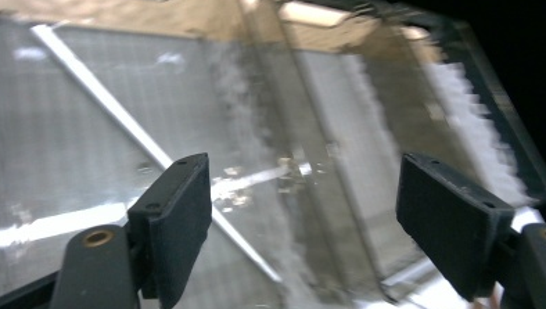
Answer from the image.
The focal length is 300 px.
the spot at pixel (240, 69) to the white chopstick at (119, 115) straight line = 94 mm
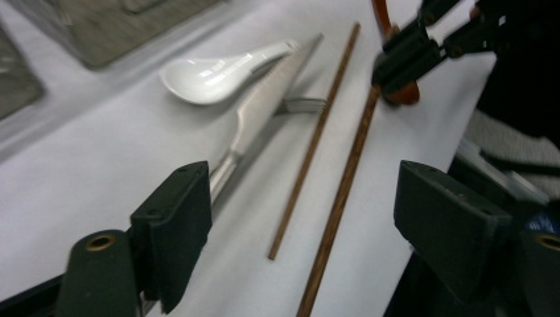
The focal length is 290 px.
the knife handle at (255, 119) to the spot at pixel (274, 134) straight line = 30 mm
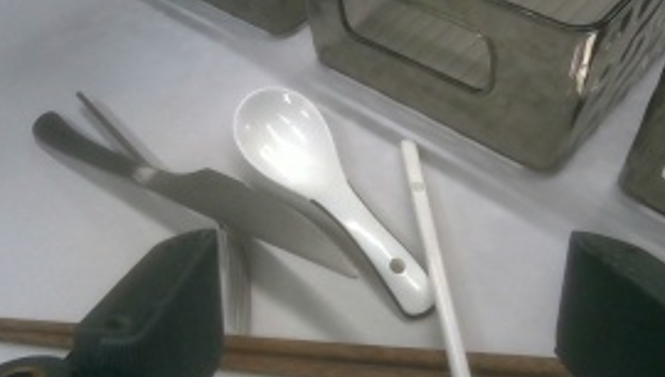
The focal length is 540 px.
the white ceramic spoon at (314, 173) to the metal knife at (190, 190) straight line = 54 mm
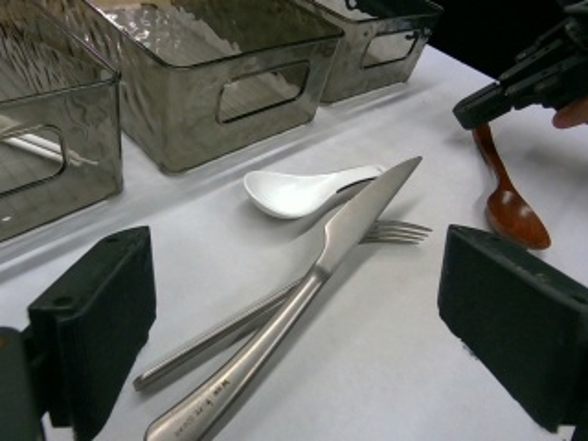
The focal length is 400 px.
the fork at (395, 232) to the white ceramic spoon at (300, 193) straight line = 70 mm
